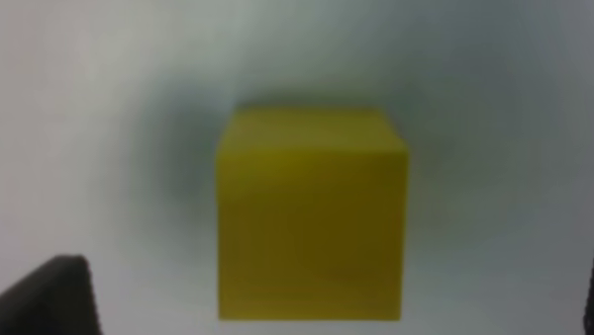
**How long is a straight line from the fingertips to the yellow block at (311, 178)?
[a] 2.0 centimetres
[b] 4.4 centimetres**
[a] 2.0 centimetres

